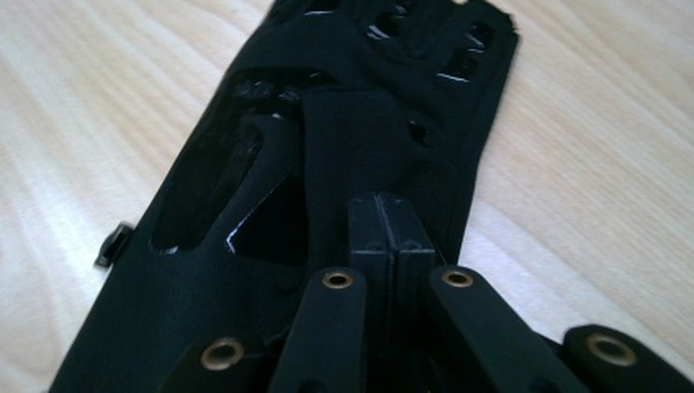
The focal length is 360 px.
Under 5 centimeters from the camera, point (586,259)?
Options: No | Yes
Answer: No
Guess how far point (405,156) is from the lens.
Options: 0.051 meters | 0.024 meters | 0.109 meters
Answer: 0.109 meters
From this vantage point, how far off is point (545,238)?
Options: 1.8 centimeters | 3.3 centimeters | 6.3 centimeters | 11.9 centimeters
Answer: 11.9 centimeters
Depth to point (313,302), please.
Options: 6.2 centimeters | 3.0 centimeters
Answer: 6.2 centimeters
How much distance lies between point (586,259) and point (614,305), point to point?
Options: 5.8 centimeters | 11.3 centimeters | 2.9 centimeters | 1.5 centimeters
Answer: 1.5 centimeters
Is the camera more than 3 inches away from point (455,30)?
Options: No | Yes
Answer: Yes
